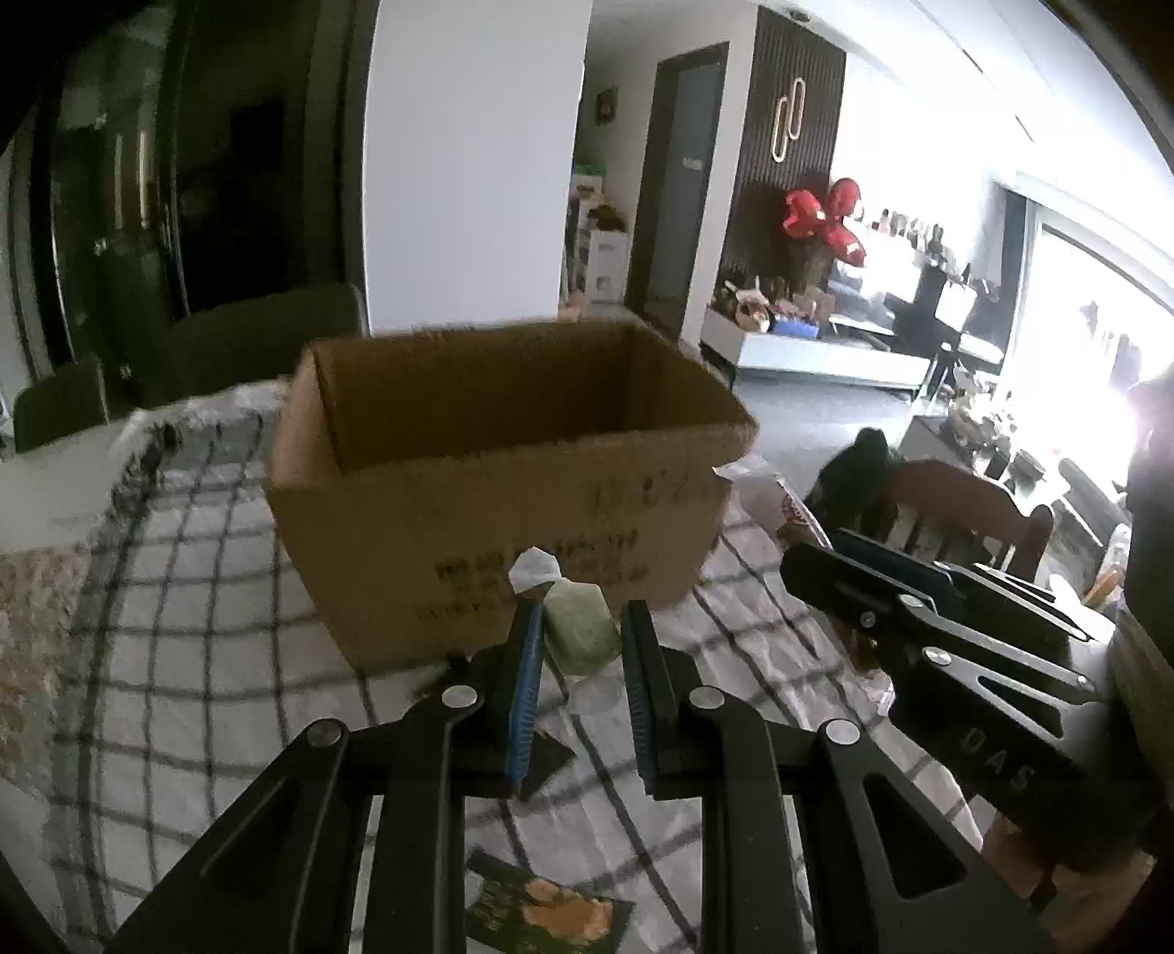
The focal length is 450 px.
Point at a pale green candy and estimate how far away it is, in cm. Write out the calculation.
Location: (580, 630)
Endpoints: (560, 579), (596, 672)
Span in pixels = sqrt((596 - 560)^2 + (672 - 579)^2) = 100 px
Real span: about 2.8 cm
Depth = focal length * real span / span in pixels = 450 * 2.8 / 100 = 12.6 cm
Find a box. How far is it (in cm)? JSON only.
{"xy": [605, 472], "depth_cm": 19.2}
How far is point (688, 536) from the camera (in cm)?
24.6
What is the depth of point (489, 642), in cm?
25.5
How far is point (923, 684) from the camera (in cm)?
7.3
